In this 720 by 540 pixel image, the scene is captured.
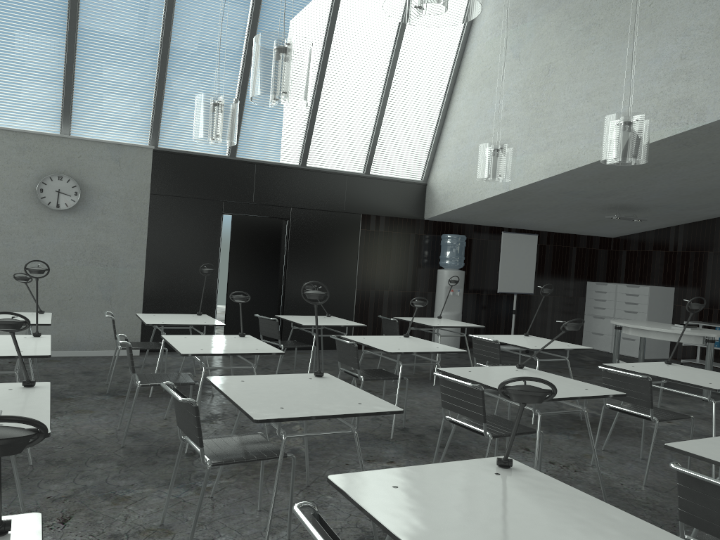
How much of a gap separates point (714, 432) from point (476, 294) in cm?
606

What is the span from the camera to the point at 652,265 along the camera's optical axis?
34.5 feet

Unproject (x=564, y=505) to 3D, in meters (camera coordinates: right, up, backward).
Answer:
(0.59, -0.68, -1.80)

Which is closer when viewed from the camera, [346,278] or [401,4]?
[401,4]

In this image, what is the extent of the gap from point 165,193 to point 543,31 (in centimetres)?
501

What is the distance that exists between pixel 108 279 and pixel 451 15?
6037mm

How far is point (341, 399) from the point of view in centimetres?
297

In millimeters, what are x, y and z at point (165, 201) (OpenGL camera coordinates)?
(-2440, 860, -7825)

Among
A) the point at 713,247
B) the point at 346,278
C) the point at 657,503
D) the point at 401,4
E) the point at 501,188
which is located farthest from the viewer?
the point at 713,247

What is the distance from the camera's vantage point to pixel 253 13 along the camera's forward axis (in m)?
7.62

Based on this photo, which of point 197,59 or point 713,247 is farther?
point 713,247

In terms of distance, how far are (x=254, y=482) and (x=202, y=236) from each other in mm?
4930

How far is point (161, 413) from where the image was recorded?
500cm

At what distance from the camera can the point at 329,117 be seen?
8.54 meters

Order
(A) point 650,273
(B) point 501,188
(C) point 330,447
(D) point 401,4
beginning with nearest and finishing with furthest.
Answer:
(D) point 401,4 → (C) point 330,447 → (B) point 501,188 → (A) point 650,273

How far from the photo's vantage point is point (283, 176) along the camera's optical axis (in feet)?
27.8

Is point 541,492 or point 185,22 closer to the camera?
point 541,492

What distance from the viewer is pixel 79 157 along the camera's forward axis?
23.6ft

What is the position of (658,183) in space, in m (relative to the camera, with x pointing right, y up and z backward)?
(3.59, 1.04, -7.50)

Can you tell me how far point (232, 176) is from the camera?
817 centimetres

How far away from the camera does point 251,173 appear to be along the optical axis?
8286 mm

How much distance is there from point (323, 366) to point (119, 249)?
2.80 meters

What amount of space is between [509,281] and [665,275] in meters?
2.74
